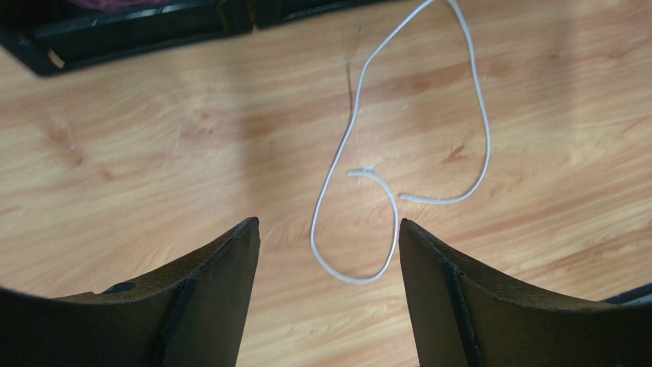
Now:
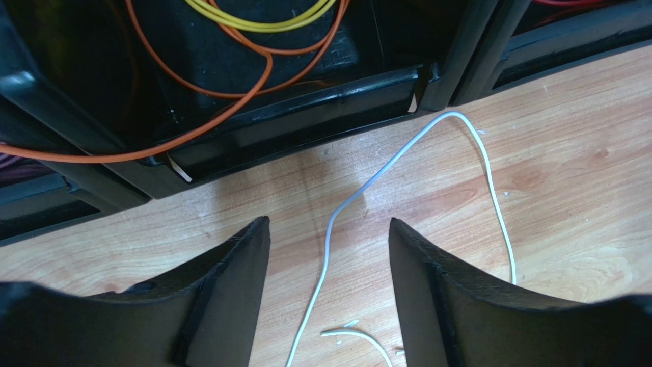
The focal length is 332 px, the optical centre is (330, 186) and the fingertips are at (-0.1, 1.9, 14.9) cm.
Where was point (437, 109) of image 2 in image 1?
out of view
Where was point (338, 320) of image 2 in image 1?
[360, 163]
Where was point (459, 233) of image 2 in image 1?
[449, 105]
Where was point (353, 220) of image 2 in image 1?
[374, 84]
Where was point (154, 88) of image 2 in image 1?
out of view
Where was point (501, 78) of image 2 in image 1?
out of view
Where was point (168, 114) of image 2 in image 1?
out of view
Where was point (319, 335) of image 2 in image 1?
[345, 174]
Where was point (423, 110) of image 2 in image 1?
out of view
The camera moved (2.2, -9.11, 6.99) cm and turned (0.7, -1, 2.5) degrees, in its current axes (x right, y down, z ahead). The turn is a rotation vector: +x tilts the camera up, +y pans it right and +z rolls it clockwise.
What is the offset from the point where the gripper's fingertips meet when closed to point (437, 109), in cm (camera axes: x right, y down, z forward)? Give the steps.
Same point in image 1: out of view, so can't triangulate
Depth ≈ 13.1 cm
Right of the camera = (x - centre x) × depth / focal length = (437 - 330) × 13.1 / 332 = 4.2 cm
Down from the camera = (y - centre y) × depth / focal length = (109 - 186) × 13.1 / 332 = -3.0 cm
From the fingertips = (right, down, depth) - fingertips = (4.2, -3.0, 13.1) - (-0.1, 1.9, 14.9) = (4.3, -4.9, -1.8) cm
Between the fingers? no
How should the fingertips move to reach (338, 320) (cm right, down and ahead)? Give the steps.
Same point in image 1: (360, 163)
Lens distortion: small
Without the rotation = (360, 163) rotated by (-0.7, 1, -2.5) degrees = (365, 166)
Shift in y = 166 - 320 = -154 px
Pixels from centre = 166 - 186 = -20 px
Depth = (focal length × move down - pixels from centre × move ahead) / shift = (332 × (-9.11) - (-20) × 6.99) / (-154) = (-3024.52 - (-139.8)) / (-154) = -2884.72 / (-154) = 18.7 cm
Right of the camera = (x - centre x) × depth / focal length = (338 - 330) × 18.7 / 332 = 0.5 cm
Down from the camera = (y - centre y) × depth / focal length = (320 - 186) × 18.7 / 332 = 7.5 cm
From the fingertips = (right, down, depth) - fingertips = (0.5, 7.5, 18.7) - (-0.1, 1.9, 14.9) = (0.6, 5.6, 3.8) cm
Between the fingers? no
